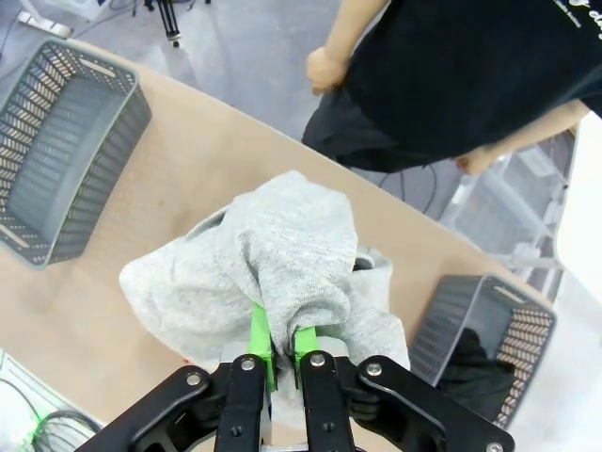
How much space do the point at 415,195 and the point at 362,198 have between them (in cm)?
104.8

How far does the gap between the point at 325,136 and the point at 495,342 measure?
618 mm

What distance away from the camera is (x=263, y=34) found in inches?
56.07

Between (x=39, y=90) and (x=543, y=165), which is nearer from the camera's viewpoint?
(x=39, y=90)

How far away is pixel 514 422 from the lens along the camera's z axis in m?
1.373

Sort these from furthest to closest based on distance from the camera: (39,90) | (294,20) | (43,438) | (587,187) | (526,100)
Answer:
(294,20)
(587,187)
(43,438)
(39,90)
(526,100)

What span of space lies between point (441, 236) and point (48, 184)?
70.1 centimetres

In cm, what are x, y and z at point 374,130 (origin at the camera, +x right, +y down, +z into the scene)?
(15.2, -21.2, 66.8)

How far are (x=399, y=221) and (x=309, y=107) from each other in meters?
1.039

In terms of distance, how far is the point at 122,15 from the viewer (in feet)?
4.339

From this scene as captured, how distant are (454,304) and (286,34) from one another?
1.456 meters

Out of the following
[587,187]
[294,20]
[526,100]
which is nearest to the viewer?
[526,100]

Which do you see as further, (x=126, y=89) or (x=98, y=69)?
(x=126, y=89)

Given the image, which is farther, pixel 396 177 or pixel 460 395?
pixel 396 177

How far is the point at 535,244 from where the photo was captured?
1.562m

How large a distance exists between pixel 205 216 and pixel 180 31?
1.336 metres

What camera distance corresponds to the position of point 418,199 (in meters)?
1.511

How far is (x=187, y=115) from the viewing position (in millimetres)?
519

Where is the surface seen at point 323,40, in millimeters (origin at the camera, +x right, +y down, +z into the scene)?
(109, -929, 1468)

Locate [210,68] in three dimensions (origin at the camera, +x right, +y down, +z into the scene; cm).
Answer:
(-40.7, -74.7, 138.5)

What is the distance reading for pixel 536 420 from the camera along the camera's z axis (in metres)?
1.250

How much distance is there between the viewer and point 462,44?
0.355 meters

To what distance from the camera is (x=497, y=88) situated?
380mm
